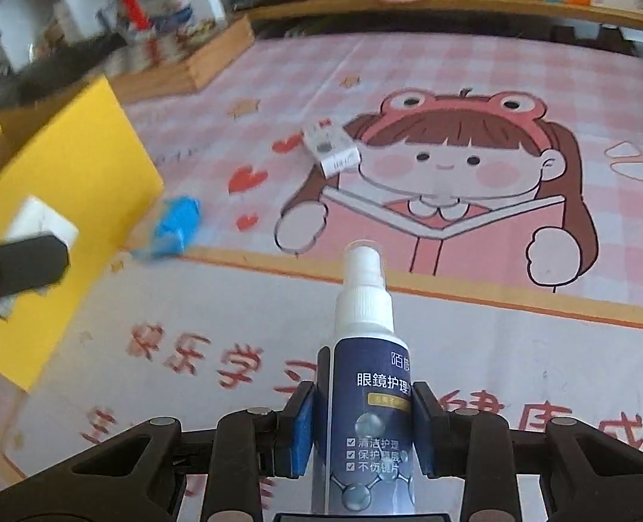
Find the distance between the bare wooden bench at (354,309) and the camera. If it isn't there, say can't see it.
can't see it
Is there a dark blue spray bottle in this image? Answer yes or no.
Yes.
Depth to the yellow box at (80,177), please. If it isn't there, say can't see it.
11.5 inches.
